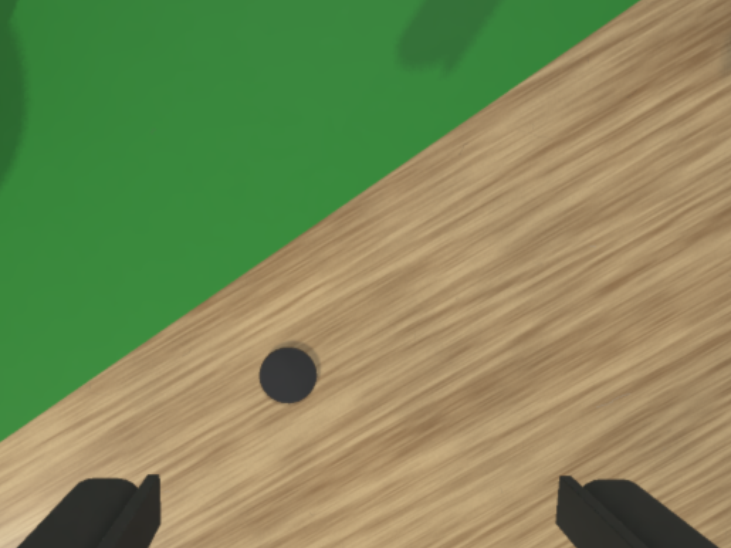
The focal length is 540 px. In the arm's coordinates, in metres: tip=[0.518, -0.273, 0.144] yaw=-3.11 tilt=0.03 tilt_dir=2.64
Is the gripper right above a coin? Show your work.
Coin: pixel (287, 375)
Spot straight below the gripper: (333, 376)
Gap right in the image ~ -0.016 m
Gap up in the image ~ 0.001 m
Image right, in the arm's axes = (cos(yaw), sin(yaw)) = (cos(-3.11), sin(-3.11)) = (-1.000, -0.032)
Image up, in the arm's axes = (-sin(yaw), cos(yaw)) = (0.032, -1.000)
Move = gap right * image right + gap up * image up = -0.016 * (-1.000, -0.032) + 0.001 * (0.032, -1.000) = (0.016, 0.000) m
New position = tip + move = (0.518, -0.273) + (0.016, 0.000) = (0.534, -0.273) m
Distance to move = sqrt(0.016**2 + 0.000**2) = 0.016 m
Lined up (within 0.02 m)? 0.016 < 0.02, so yes
